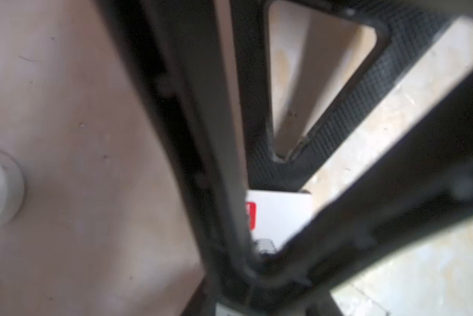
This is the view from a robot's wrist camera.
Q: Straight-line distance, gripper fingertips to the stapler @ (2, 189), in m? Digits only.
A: 0.097
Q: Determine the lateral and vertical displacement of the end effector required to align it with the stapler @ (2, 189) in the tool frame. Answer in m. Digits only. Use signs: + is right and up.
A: [-0.090, 0.032]
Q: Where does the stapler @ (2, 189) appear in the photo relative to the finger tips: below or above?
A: above
